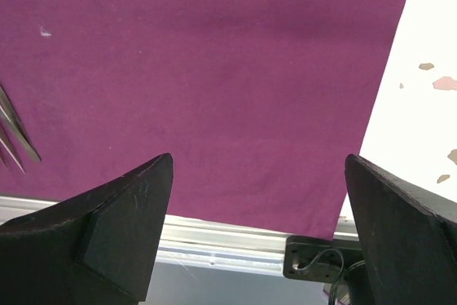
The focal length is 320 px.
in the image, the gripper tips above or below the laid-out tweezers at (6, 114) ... Below
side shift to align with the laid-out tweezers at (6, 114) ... Left 22.8 cm
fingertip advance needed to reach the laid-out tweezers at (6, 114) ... 10.6 cm
